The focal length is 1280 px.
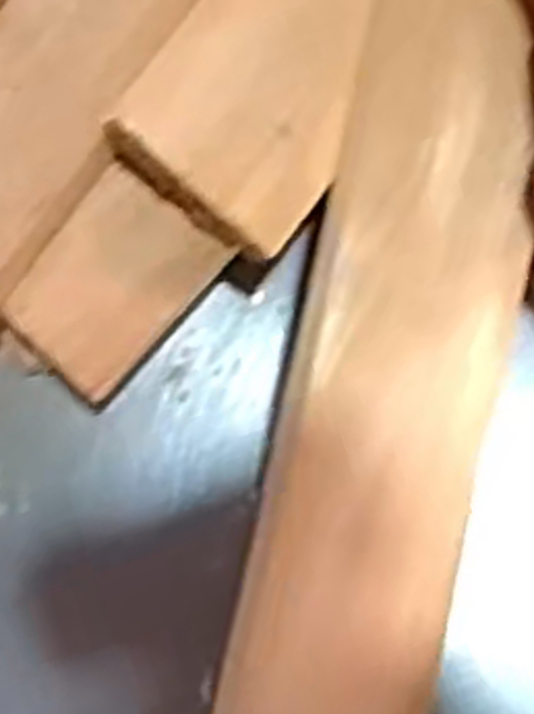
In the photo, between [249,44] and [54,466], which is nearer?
[249,44]

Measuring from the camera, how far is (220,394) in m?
0.490

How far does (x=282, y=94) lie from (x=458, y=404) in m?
0.117

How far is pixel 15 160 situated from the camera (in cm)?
42.1

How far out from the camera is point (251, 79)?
414mm

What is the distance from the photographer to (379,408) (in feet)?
1.348

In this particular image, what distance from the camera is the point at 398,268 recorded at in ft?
1.343

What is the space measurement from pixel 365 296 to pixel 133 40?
0.116 metres

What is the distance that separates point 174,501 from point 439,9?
0.206m

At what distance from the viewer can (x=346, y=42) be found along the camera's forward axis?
1.354ft

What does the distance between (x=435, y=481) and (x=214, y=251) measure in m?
0.108

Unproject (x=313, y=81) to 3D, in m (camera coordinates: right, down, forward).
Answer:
(0.015, -0.090, 0.415)

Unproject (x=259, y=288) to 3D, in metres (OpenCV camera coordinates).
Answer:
(-0.002, -0.026, 0.491)

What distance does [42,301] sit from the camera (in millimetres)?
435

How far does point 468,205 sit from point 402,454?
0.084m

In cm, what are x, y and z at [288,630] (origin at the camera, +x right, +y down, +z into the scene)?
(0.7, 8.6, 40.7)

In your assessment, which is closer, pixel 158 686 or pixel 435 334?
pixel 435 334

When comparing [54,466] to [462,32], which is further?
[54,466]

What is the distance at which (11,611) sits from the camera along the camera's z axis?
1.587 feet

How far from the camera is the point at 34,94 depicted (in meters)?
0.424
